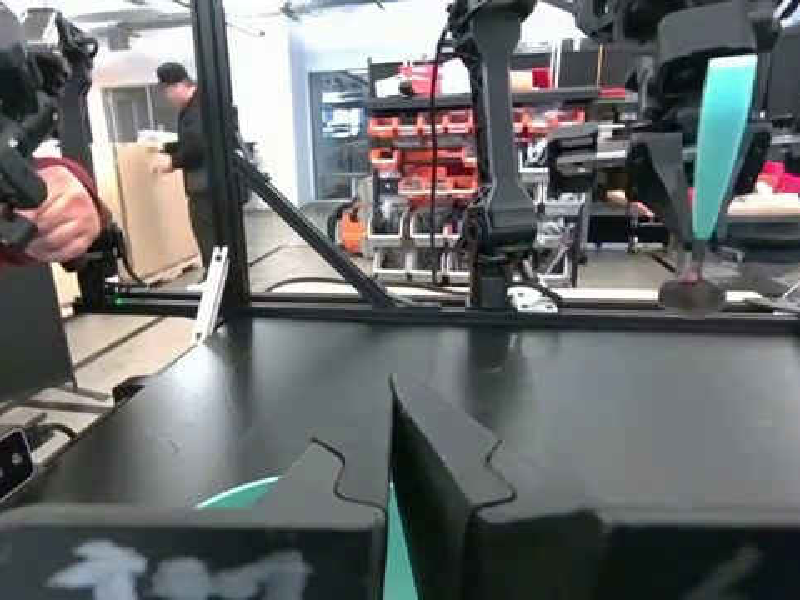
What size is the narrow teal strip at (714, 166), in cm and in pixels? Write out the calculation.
Physical span ≈ 9.9 cm
Edge pixels: (701, 239), (734, 57)
Span in pixels = √((734 − 701)² + (239 − 57)²) = 185 px
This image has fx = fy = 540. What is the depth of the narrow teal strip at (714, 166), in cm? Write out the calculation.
Depth = focal length × physical span / span in pixels = 540 × 9.9 / 185 = 28.9 cm
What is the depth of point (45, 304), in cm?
226.8
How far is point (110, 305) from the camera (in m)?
0.826
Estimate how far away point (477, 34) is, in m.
0.634
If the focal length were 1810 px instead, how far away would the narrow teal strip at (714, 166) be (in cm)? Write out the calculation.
Depth = focal length × physical span / span in pixels = 1810 × 9.9 / 185 = 96.9 cm
